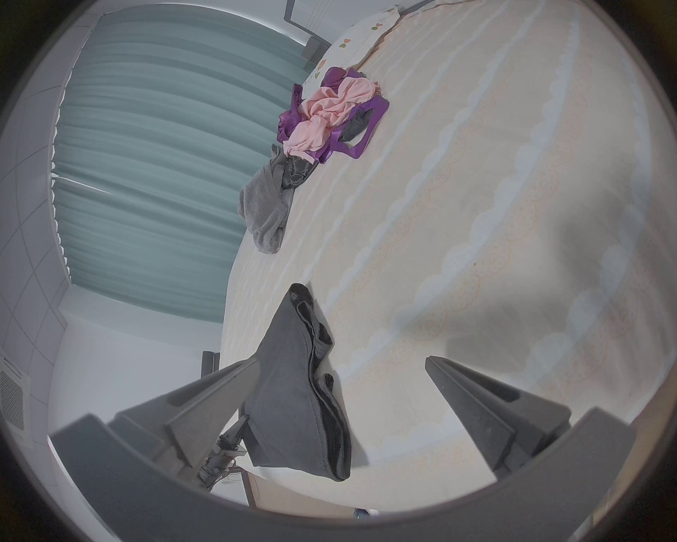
Of the spot at pixel (489,288) and the spot at pixel (385,146), the one with the larger depth is the spot at pixel (385,146).
Of the spot at pixel (201,314) and the spot at pixel (296,252), nearest the camera position is the spot at pixel (296,252).
From the viewpoint of this photo, the spot at pixel (325,388) is sixteen centimetres away.
The z-distance from the camera to the spot at pixel (327,324) is twenty centimetres.
Along the camera's viewing axis, the spot at pixel (365,402) is thirteen centimetres out.
Measured in 3D, the distance from the spot at pixel (365,402) to the spot at pixel (325,388) is four centimetres.
